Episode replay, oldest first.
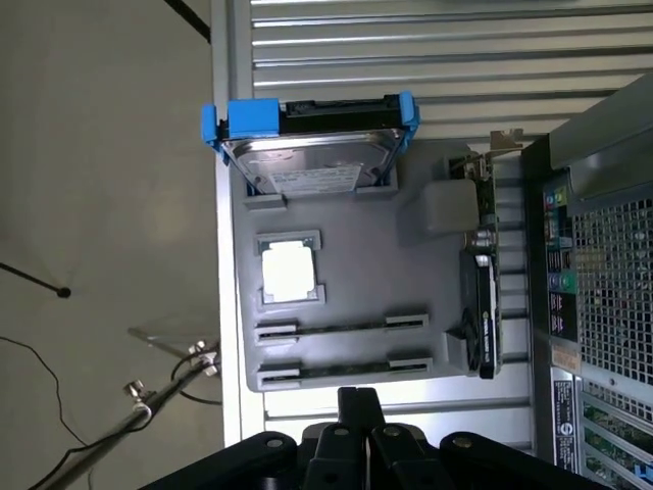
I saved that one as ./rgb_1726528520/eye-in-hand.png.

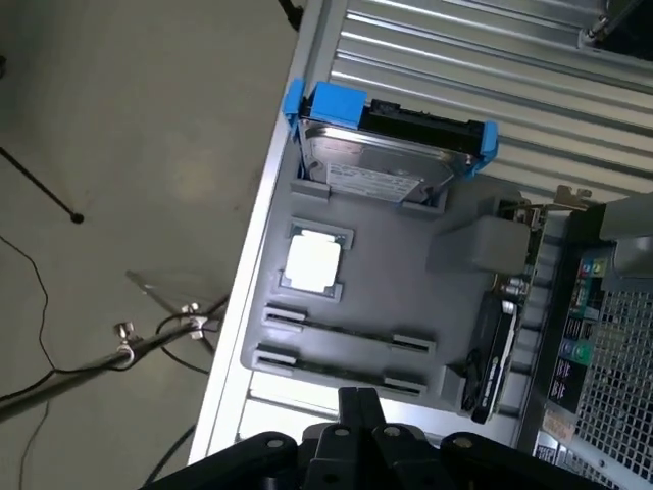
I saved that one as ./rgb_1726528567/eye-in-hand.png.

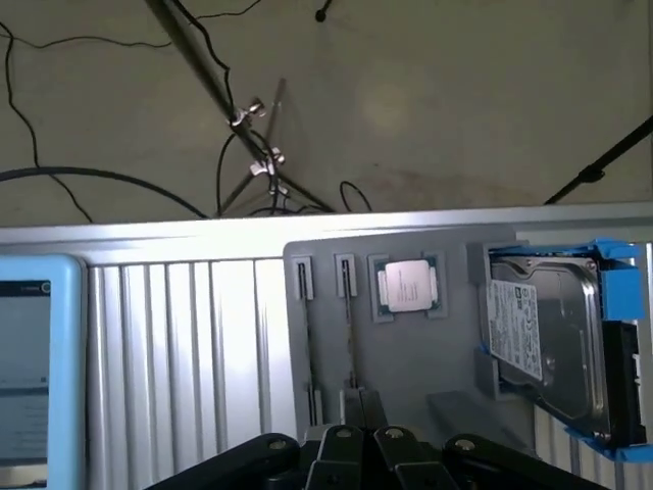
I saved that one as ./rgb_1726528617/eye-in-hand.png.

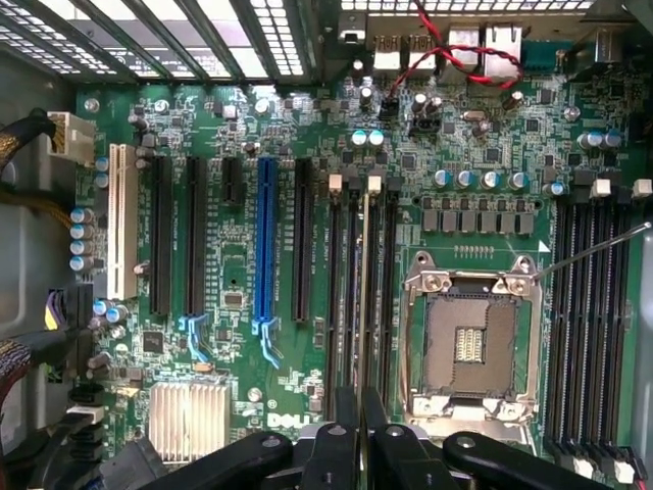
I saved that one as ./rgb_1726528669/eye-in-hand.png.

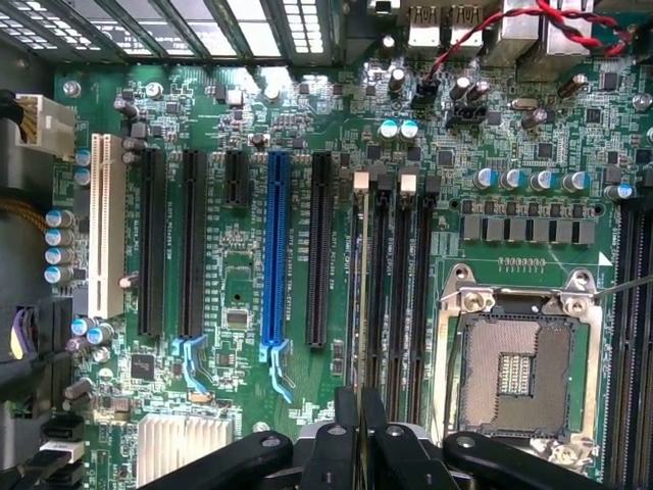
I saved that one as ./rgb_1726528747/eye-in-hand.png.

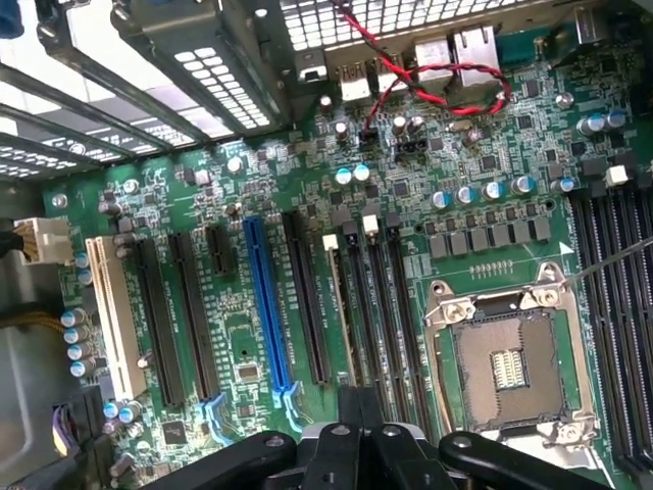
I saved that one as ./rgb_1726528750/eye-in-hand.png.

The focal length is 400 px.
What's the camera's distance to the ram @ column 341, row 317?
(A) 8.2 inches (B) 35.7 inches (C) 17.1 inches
A
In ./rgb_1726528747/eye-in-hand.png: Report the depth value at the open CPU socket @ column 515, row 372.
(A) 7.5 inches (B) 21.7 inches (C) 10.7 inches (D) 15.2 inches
A
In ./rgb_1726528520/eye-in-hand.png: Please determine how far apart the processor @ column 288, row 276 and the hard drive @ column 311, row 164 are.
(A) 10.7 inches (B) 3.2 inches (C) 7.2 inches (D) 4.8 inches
D
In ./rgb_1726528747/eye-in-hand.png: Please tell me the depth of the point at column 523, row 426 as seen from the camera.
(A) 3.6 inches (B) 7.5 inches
B
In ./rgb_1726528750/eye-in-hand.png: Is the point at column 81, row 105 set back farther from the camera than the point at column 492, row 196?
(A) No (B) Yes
A
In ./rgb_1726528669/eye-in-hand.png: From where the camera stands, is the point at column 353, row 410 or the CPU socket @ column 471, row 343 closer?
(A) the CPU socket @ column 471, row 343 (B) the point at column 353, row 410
B
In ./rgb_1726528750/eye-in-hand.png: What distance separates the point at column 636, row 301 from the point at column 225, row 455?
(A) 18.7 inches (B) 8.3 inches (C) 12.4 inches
B
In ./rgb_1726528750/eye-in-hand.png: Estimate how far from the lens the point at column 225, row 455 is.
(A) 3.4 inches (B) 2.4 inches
A
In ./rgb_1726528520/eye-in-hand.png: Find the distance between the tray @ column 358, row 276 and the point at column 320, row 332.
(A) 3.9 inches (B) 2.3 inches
B
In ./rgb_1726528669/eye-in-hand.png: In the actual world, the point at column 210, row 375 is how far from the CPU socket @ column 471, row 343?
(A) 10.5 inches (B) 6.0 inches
B
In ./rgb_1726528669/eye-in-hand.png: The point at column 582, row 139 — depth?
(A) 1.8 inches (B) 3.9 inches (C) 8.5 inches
C
